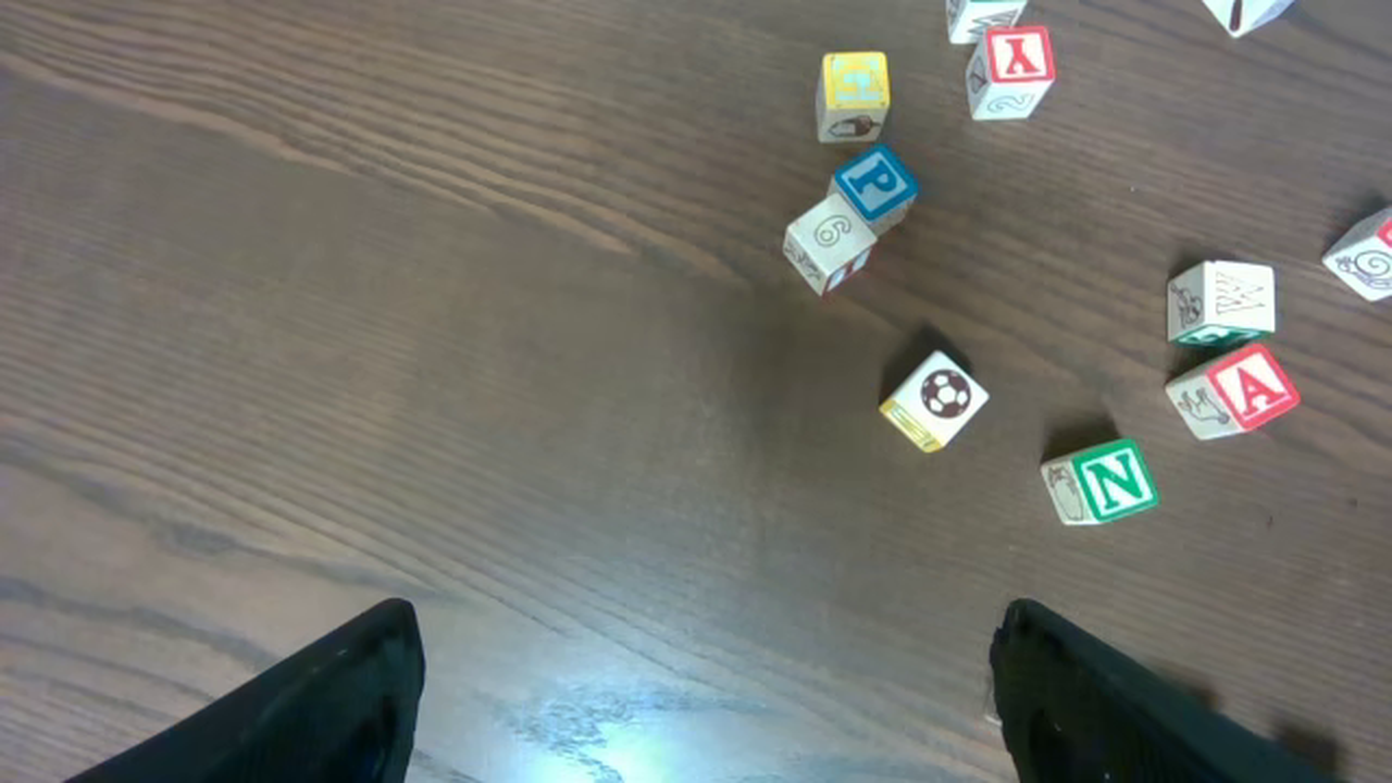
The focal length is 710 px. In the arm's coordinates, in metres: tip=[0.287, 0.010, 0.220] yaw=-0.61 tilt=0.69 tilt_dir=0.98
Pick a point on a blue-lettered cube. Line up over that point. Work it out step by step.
Blue-lettered cube: at (877, 183)
Where the gripper would land: (705, 584)
Gap right in the image ≈ 0.078 m
Gap up in the image ≈ 0.180 m
Image right, in the arm's axes = (cos(yaw), sin(yaw)) = (cos(-0.61), sin(-0.61)) = (0.820, -0.573)
Image up, in the arm's axes = (-sin(yaw), cos(yaw)) = (0.573, 0.820)
Move = gap right × image right + gap up × image up = 0.078 × (0.820, -0.573) + 0.180 × (0.573, 0.820) = (0.167, 0.103) m
Target = tip + move = (0.287, 0.010) + (0.167, 0.103) = (0.454, 0.113) m
Length of the move = √(0.167² + 0.103²) = 0.196 m
Lined up to begin with (within 0.02 m)? 0.196 ≥ 0.02, so no
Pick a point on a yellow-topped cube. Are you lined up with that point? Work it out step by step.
Yellow-topped cube: at (853, 85)
Where the gripper would land: (705, 584)
Gap right in the image ≈ 0.069 m
Gap up in the image ≈ 0.231 m
Image right, in the arm's axes = (cos(yaw), sin(yaw)) = (cos(-0.61), sin(-0.61)) = (0.820, -0.573)
Image up, in the arm's axes = (-sin(yaw), cos(yaw)) = (0.573, 0.820)
Move = gap right × image right + gap up × image up = 0.069 × (0.820, -0.573) + 0.231 × (0.573, 0.820) = (0.189, 0.150) m
Target = tip + move = (0.287, 0.010) + (0.189, 0.150) = (0.476, 0.160) m
Length of the move = √(0.189² + 0.150²) = 0.241 m
Lined up (within 0.02 m)? 0.241 ≥ 0.02, so no
